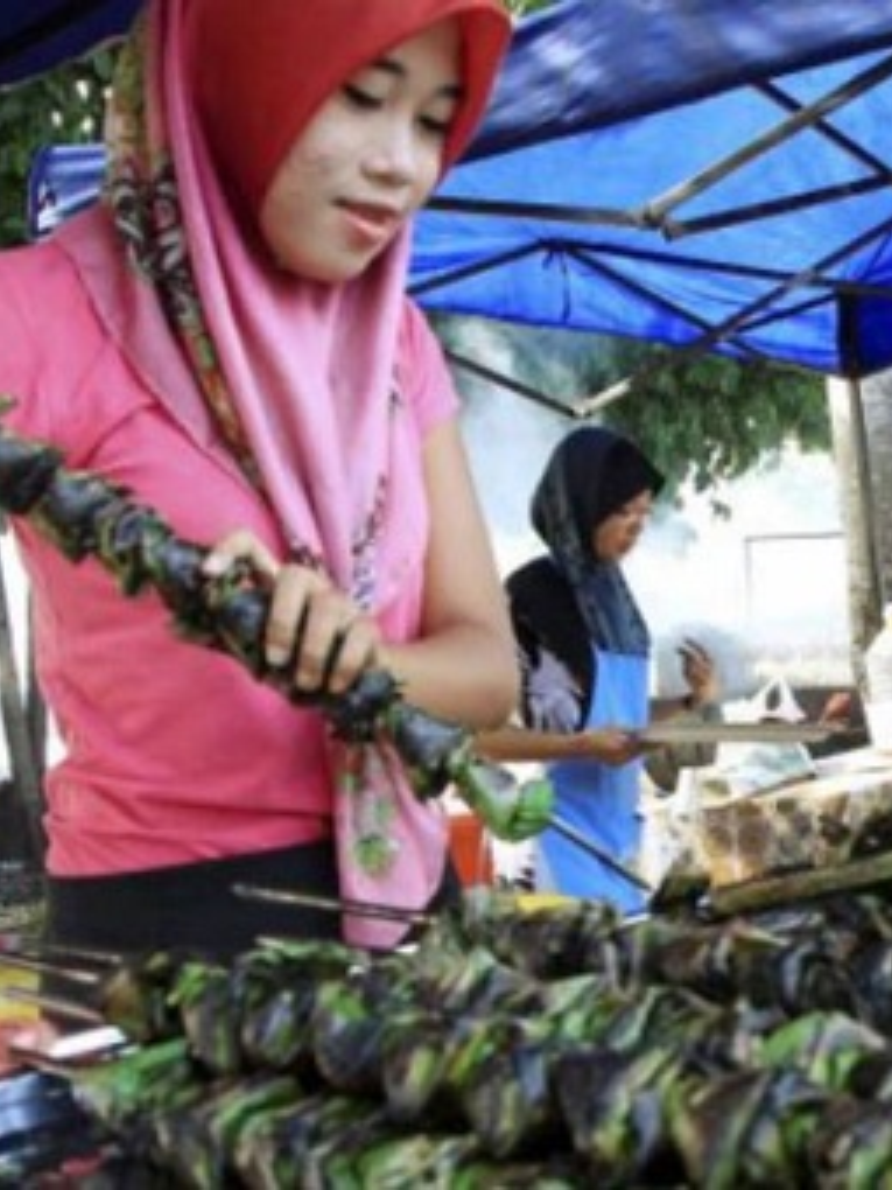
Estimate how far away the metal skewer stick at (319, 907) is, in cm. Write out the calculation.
Opposite edges: (231, 890), (426, 919)
Real size ≈ 19.5 cm
Size in the image = sqrt((426 - 231)^2 + (919 - 890)^2) = 197 px
Focal length ≈ 1670 px
Depth = focal length * real size / size in the image = 1670 * 19.5 / 197 = 165.3 cm
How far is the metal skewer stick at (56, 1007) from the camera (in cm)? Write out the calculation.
Opposite edges: (7, 989), (104, 1022)
Real size ≈ 9.1 cm
Size in the image = sqrt((104 - 7)^2 + (1022 - 989)^2) = 102 px
Depth = focal length * real size / size in the image = 1670 * 9.1 / 102 = 149.0 cm
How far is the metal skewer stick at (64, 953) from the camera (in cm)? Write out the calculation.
Opposite edges: (5, 948), (125, 960)
Real size ≈ 11.2 cm
Size in the image = sqrt((125 - 5)^2 + (960 - 948)^2) = 121 px
Depth = focal length * real size / size in the image = 1670 * 11.2 / 121 = 154.6 cm
